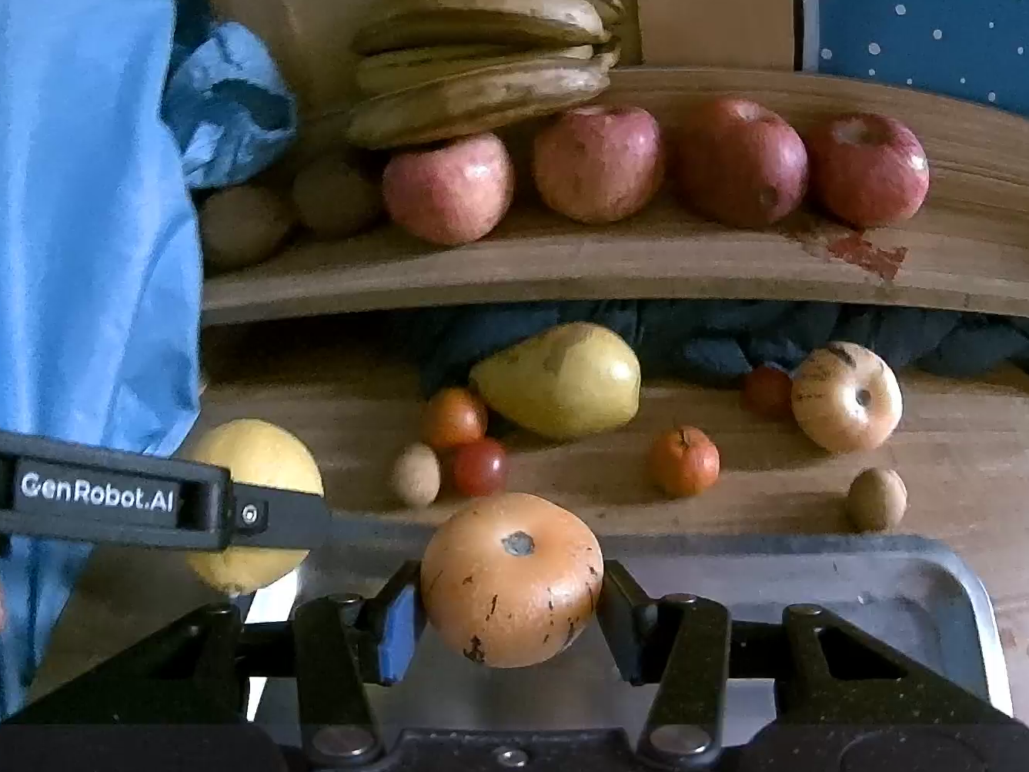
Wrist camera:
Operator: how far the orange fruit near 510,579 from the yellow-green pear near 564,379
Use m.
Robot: approximately 0.128 metres
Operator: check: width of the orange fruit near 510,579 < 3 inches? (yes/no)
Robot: yes
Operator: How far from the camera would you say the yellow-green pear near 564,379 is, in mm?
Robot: approximately 235 millimetres
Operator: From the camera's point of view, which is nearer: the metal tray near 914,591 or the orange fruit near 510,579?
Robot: the orange fruit
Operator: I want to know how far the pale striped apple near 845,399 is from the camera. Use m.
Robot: approximately 0.214 metres
